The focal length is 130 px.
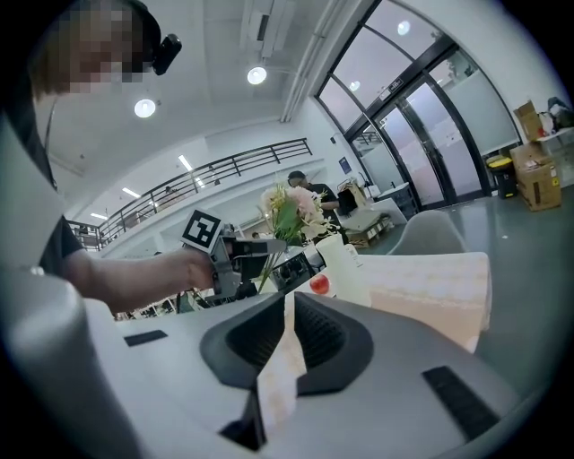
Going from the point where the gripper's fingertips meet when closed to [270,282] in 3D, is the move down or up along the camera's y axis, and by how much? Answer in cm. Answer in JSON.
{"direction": "down", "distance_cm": 18.0}

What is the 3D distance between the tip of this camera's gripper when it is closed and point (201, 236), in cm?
16.8

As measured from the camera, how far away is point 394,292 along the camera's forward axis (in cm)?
32.0

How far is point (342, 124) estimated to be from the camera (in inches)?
130.36

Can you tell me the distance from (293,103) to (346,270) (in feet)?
17.567

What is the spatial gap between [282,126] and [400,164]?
4129 mm

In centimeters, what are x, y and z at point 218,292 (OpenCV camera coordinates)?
(-12.5, 12.3, 21.1)

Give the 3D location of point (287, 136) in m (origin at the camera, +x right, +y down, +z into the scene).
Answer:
(-0.026, -3.162, 4.386)

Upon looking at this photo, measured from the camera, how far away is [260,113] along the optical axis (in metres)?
4.133

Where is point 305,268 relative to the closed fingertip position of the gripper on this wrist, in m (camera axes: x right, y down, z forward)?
(0.372, 0.887, 2.657)

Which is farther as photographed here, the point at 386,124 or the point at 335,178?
the point at 335,178

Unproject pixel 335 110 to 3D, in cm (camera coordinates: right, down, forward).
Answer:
(143.3, -341.2, 322.6)

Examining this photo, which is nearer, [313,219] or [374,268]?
[313,219]

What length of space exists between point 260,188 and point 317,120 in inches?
112.33

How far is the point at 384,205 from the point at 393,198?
442 millimetres

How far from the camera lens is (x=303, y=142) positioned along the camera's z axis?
14.667 feet

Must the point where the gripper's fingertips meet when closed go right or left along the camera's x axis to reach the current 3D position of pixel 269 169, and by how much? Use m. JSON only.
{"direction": "left", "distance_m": 0.531}

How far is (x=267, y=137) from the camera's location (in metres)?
4.204

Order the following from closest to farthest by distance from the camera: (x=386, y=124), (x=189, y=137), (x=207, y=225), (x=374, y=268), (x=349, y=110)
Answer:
(x=207, y=225) < (x=374, y=268) < (x=386, y=124) < (x=349, y=110) < (x=189, y=137)

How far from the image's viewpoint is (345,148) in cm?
332.2

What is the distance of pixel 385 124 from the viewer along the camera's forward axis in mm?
2266

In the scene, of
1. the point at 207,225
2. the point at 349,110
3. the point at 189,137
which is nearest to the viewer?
the point at 207,225

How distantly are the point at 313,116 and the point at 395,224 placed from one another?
3999 millimetres

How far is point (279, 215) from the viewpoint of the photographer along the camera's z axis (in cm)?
26.7

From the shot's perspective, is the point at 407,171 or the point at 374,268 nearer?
the point at 374,268

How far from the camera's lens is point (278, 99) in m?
4.326

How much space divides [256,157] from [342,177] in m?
2.724
